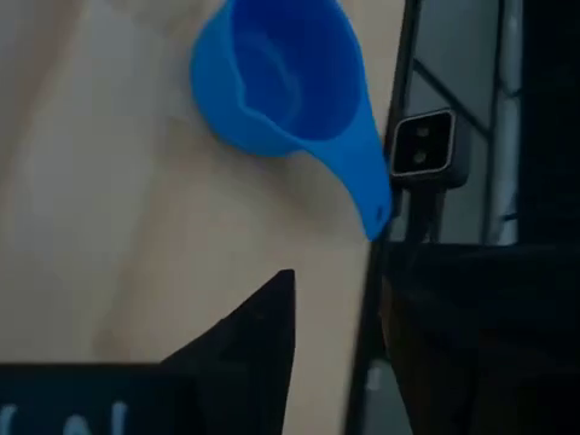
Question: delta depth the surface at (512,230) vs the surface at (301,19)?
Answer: Estimated 208.8 centimeters.

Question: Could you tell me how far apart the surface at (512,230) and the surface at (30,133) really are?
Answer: Around 257.0 centimeters, point to point.

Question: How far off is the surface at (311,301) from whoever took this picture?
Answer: Depth: 22.8 centimeters.

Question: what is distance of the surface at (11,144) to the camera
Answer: About 14.6 centimeters from the camera.

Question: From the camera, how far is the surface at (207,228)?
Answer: I'd say 19.2 centimeters.

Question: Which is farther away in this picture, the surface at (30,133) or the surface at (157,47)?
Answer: That's the surface at (157,47).

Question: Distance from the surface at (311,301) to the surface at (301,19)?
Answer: approx 15.0 centimeters

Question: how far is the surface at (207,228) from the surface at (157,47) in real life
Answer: They're about 8.7 centimeters apart.

